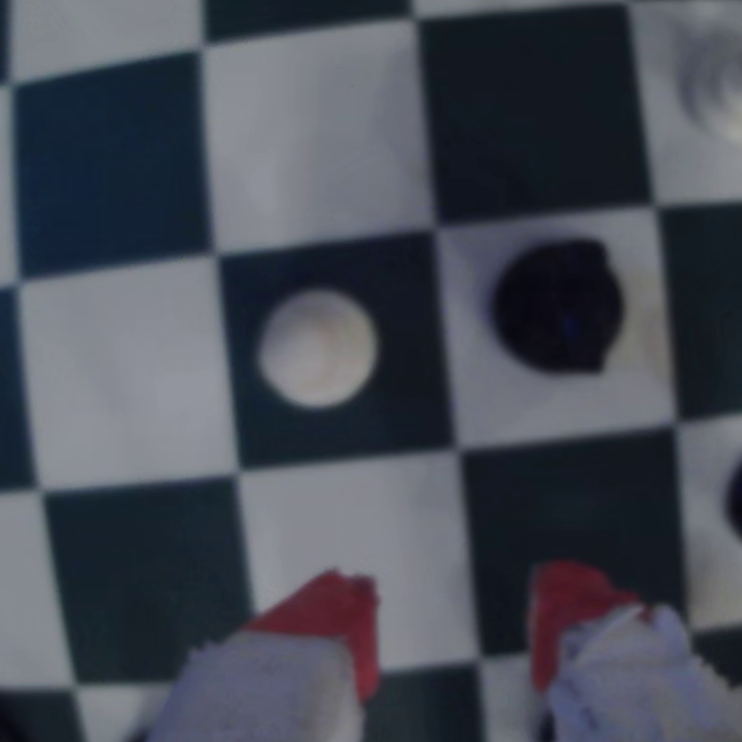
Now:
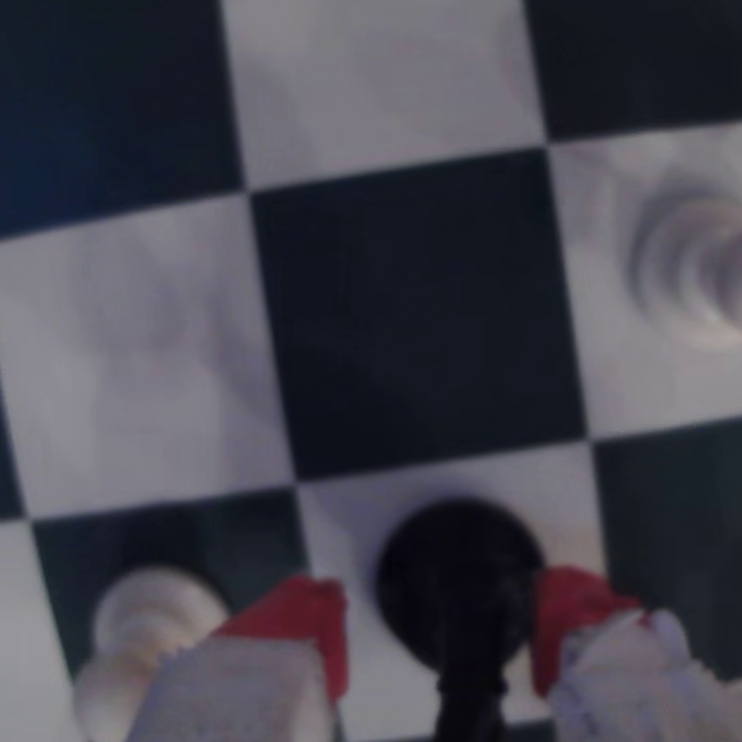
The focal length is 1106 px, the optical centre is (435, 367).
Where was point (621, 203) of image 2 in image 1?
[678, 43]
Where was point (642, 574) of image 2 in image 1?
[695, 314]
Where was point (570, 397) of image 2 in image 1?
[641, 172]
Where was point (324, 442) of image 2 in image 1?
[462, 197]
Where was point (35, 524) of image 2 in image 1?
[225, 259]
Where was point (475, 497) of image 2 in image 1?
[573, 244]
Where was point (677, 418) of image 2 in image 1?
[720, 197]
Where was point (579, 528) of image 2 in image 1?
[649, 273]
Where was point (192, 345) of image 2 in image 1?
[367, 123]
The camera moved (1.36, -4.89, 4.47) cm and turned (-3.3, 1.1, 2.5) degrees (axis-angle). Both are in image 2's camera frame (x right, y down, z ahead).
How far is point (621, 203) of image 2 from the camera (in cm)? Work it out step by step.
Same point in image 1: (678, 43)
Lens distortion: too large to triangulate
Depth by eye ≈ 13.5 cm
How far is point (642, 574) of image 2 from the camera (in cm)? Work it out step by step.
Same point in image 1: (695, 314)
Lens distortion: too large to triangulate
Depth by eye ≈ 14.0 cm
